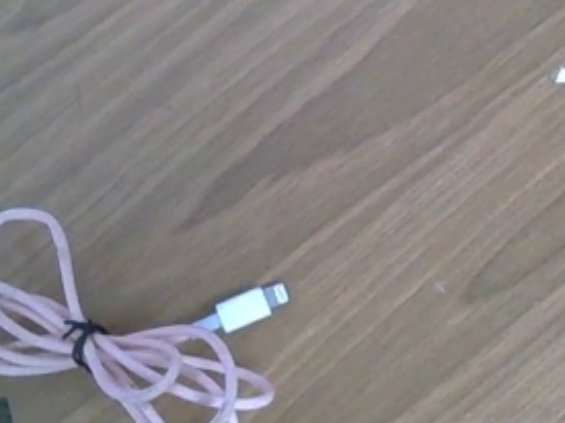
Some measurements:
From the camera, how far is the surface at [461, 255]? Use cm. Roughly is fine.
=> 24 cm
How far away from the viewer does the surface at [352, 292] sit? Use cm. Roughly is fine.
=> 24 cm
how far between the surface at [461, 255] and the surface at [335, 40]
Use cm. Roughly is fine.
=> 8 cm
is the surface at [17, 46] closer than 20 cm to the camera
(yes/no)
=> No
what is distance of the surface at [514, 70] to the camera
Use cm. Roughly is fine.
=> 24 cm
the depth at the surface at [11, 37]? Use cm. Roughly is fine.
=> 27 cm
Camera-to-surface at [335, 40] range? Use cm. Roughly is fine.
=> 25 cm
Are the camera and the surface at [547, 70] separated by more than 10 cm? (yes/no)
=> Yes
